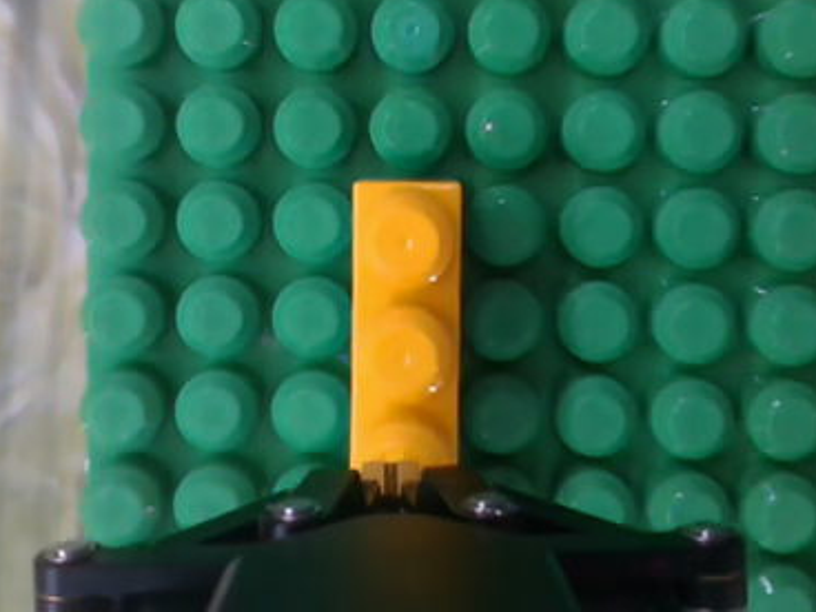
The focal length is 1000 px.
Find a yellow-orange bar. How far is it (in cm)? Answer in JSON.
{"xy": [406, 211], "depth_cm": 26.9}
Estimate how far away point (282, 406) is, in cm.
32.9
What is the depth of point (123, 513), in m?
0.334
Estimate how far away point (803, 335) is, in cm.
32.9
